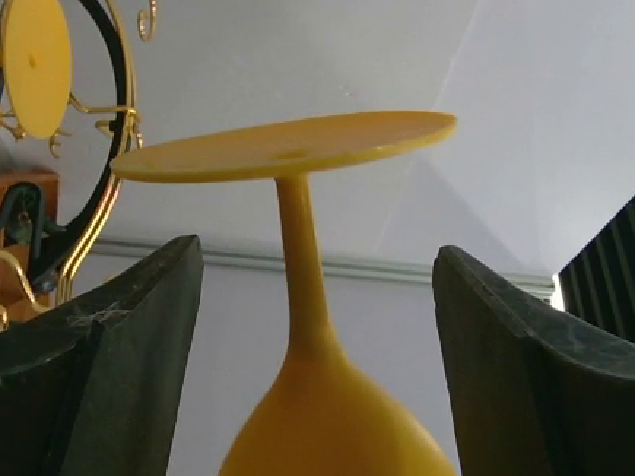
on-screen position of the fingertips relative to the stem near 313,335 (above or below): Above.
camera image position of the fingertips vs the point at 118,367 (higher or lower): Higher.
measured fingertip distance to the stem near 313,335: 2.2 cm.
